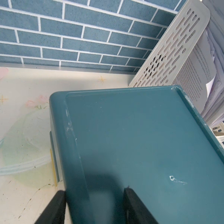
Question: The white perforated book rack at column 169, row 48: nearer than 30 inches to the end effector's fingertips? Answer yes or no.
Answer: Yes.

